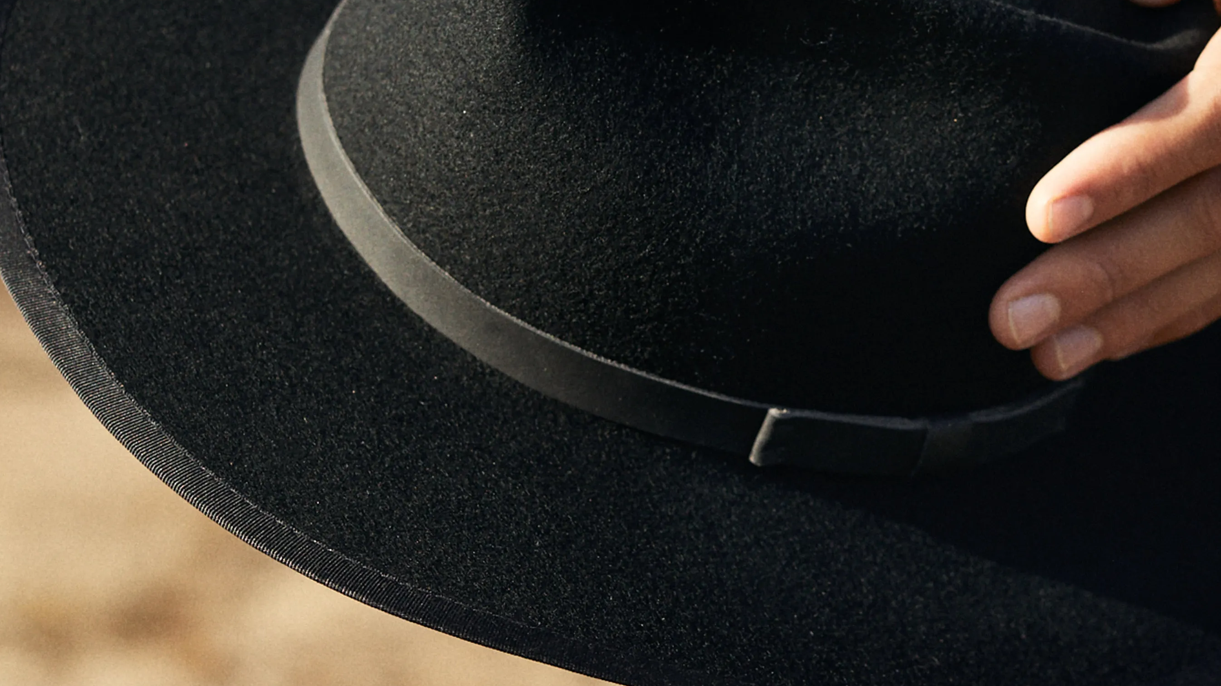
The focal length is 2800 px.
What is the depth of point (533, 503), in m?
0.56
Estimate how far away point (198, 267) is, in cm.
58.4
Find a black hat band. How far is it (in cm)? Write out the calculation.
Position in the image: (633, 385)
Edge pixels: (315, 183), (996, 460)
Apparent size = √((996 - 315)² + (460 - 183)²) = 735 px
Physical size ≈ 15.3 cm
Depth = focal length · physical size / apparent size = 2800 · 15.3 / 735 = 58.3 cm
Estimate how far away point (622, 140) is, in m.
0.56
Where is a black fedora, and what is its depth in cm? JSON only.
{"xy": [652, 225], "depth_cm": 56.0}
